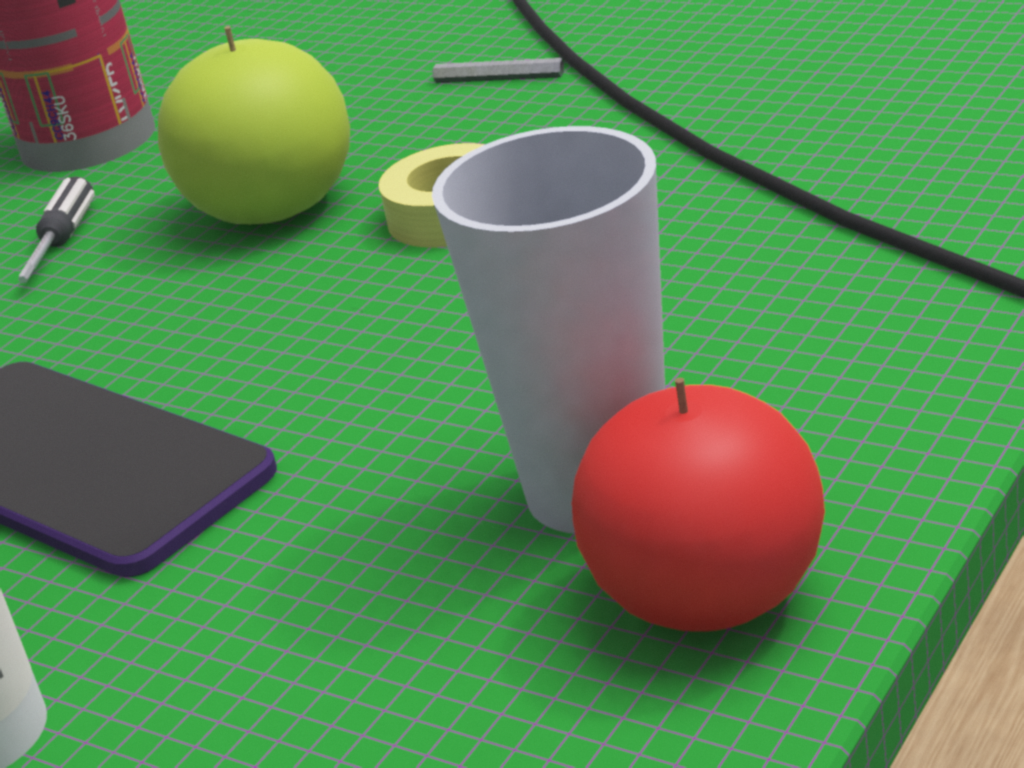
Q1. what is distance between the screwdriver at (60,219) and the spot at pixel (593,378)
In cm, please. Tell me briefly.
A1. Just about 35.1 centimeters.

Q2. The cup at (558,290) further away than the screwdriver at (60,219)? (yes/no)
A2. No

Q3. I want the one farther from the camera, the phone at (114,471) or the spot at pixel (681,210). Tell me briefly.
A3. It would be the spot at pixel (681,210).

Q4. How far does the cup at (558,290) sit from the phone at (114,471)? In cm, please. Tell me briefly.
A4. About 19.7 centimeters, straight-line.

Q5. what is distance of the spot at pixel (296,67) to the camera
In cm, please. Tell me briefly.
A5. It's roughly 78.6 centimeters from the lens.

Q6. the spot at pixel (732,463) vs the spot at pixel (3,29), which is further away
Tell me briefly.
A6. The spot at pixel (3,29) lies farther out.

